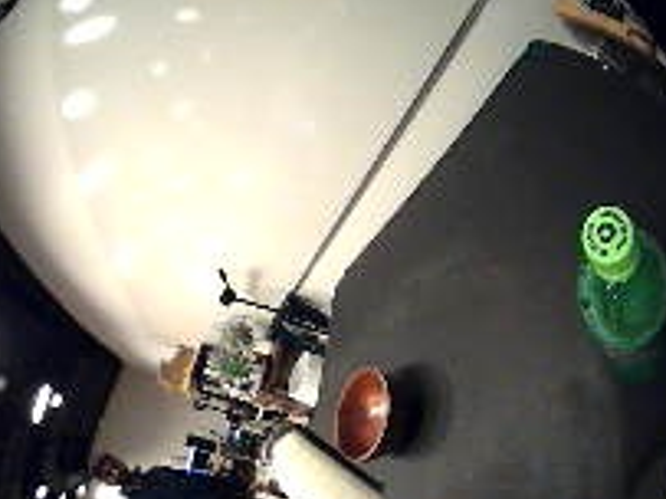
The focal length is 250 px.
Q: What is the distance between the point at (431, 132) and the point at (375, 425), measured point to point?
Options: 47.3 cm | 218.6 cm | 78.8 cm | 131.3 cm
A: 78.8 cm
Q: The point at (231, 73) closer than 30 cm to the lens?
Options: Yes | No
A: No
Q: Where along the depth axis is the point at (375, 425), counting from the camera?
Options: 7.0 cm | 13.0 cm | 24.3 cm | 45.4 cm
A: 45.4 cm
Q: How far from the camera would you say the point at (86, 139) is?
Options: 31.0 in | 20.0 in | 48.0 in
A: 31.0 in
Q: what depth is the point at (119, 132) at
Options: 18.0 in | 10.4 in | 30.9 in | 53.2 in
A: 30.9 in
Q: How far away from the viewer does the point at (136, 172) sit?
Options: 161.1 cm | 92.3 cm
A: 92.3 cm
